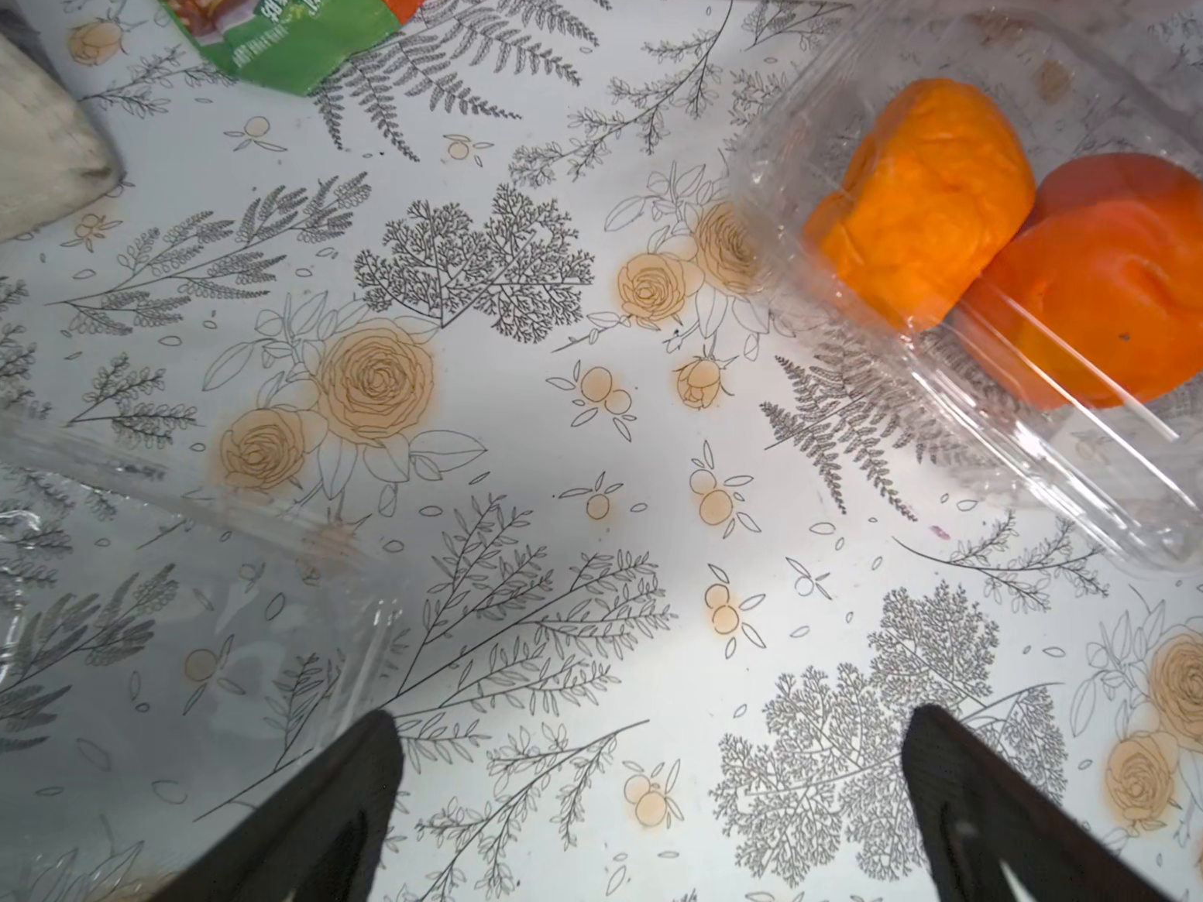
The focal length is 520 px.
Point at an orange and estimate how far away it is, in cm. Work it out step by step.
Pixel: (935, 197)
Edge pixels: (850, 287), (1000, 111)
Size in pixels = √((1000 - 850)² + (287 - 111)²) = 231 px
Physical size ≈ 7.2 cm
Distance = focal length × physical size / size in pixels = 520 × 7.2 / 231 = 16.2 cm
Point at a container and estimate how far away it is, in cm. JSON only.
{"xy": [1157, 471], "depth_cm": 21.6}
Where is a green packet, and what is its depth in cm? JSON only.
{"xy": [273, 25], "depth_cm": 19.5}
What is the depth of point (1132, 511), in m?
0.211
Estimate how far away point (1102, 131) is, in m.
0.242
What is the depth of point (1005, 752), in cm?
18.9
